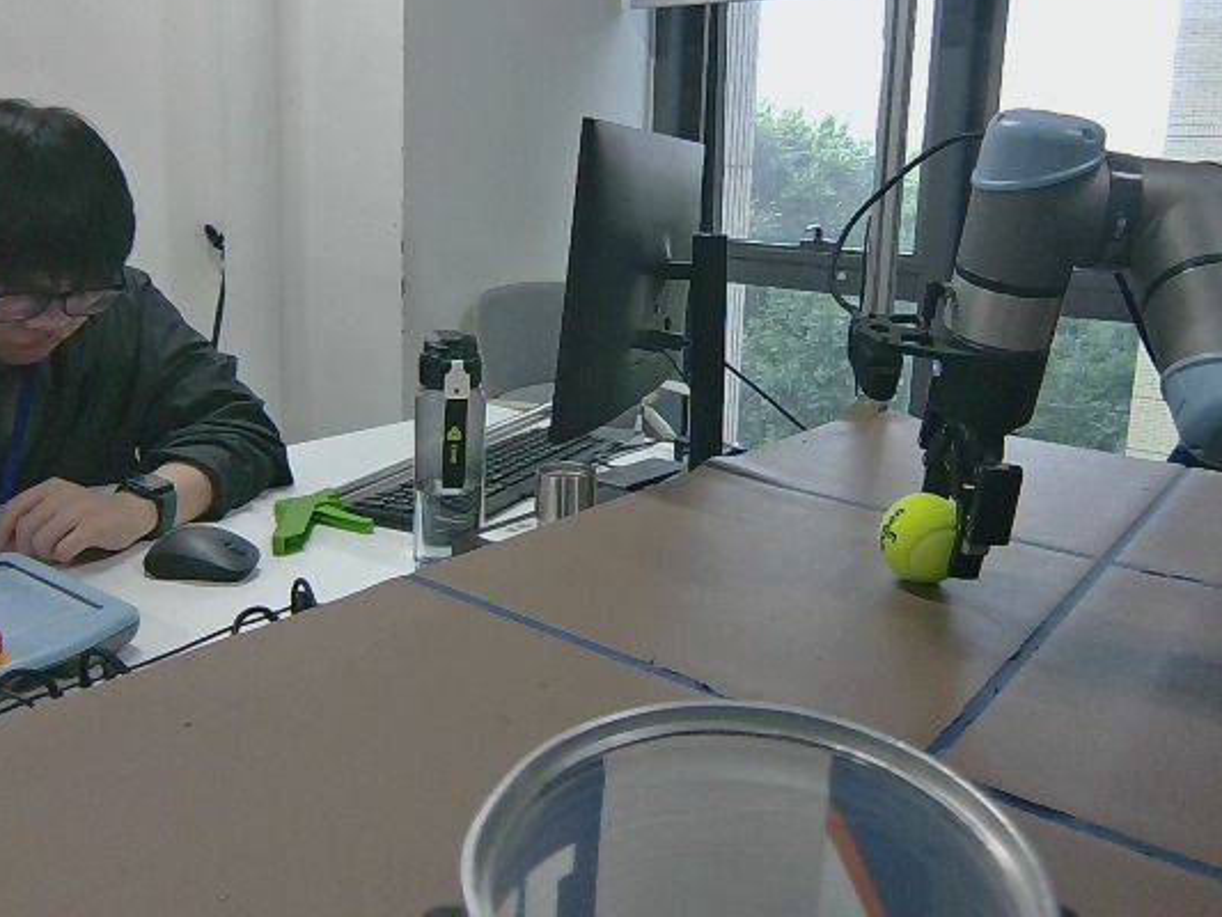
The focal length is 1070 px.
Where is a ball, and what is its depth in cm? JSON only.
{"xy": [918, 526], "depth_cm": 78.7}
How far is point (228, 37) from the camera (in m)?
2.412
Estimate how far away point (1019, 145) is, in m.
0.649
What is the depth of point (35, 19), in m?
2.300
